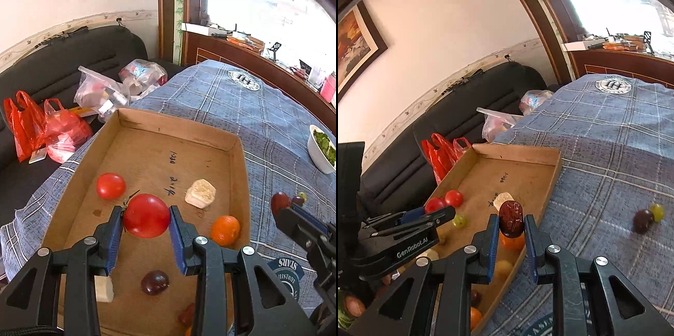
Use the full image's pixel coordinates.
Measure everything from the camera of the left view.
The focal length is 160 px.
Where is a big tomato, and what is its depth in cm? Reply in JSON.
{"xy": [146, 215], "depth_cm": 10.3}
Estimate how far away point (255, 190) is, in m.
0.208
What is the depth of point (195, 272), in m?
0.066
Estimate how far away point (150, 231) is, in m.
0.102
